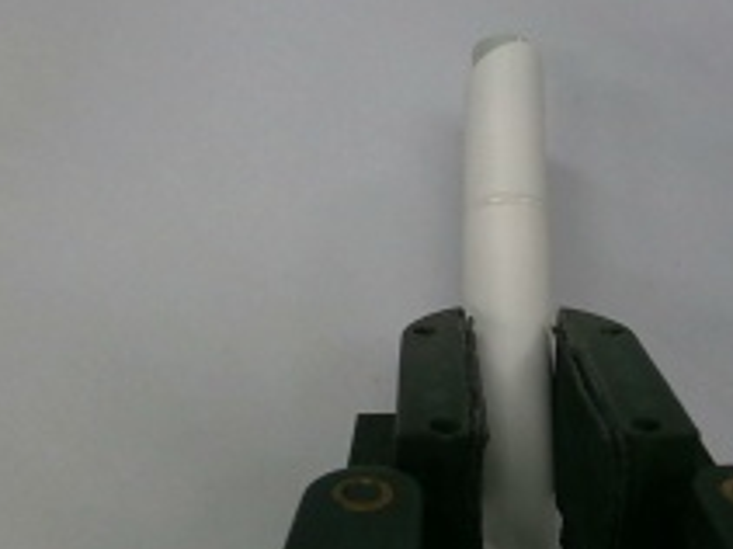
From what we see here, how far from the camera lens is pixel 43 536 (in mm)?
132

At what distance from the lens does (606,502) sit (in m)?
0.070

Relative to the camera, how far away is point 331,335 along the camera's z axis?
136mm

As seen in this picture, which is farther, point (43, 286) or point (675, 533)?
point (43, 286)

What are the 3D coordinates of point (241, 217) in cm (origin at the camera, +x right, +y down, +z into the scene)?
(-2.3, -1.1, 14.7)

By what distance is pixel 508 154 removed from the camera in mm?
98

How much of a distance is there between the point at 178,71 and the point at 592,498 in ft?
0.406

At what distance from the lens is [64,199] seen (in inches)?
6.09

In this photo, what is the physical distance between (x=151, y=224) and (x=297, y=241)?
0.029 metres

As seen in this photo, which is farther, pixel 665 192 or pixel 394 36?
pixel 394 36

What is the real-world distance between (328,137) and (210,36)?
0.117ft

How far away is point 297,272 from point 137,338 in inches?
1.23

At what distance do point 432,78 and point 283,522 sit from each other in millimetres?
88

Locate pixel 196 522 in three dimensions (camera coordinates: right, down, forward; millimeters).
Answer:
(-28, 42, 128)

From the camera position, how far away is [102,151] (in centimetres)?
15.7

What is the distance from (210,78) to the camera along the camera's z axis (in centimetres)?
15.9

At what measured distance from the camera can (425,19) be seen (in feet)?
0.511

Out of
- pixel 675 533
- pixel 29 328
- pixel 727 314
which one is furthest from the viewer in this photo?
pixel 29 328

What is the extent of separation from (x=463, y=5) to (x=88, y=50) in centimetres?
7.8

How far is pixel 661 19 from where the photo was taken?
14.7 cm

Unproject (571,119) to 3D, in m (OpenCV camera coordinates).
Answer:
(0.039, -0.029, 0.143)

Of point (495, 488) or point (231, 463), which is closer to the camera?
point (495, 488)

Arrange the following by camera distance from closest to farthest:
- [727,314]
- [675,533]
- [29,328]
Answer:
[675,533] < [727,314] < [29,328]
